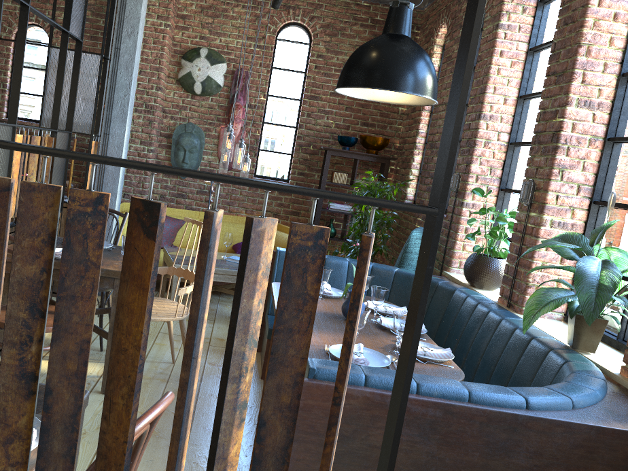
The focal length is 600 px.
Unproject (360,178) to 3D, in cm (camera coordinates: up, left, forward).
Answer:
(65, -52, 688)

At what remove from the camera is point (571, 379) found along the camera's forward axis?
2.39 m

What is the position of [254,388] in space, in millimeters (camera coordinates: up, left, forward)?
(-979, 380, 3834)

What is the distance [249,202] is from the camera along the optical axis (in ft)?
22.3

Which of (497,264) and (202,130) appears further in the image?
(202,130)

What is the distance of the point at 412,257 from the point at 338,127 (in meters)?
2.56

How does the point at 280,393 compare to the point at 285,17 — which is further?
the point at 285,17

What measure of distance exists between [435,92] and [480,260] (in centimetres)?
148

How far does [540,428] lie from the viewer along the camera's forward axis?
6.61ft

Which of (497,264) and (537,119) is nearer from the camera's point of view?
(537,119)

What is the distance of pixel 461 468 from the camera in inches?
79.0

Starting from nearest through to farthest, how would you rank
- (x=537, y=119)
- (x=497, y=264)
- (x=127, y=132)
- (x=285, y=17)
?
(x=537, y=119) < (x=497, y=264) < (x=127, y=132) < (x=285, y=17)

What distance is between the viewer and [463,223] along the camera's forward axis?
4.66 m

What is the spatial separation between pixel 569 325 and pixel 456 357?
2.81ft

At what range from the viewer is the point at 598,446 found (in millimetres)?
2043

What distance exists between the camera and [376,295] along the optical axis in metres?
3.33

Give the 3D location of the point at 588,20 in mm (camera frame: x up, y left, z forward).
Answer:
(1135, -1433, 3317)

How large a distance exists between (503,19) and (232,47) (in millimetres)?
3103

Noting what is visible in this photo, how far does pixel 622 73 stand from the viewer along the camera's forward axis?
11.0 ft

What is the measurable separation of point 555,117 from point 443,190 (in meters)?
2.86

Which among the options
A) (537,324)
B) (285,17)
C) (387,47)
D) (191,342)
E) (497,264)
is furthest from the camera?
(285,17)

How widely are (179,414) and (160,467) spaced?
2.03 meters

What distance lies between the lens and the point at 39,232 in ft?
2.80
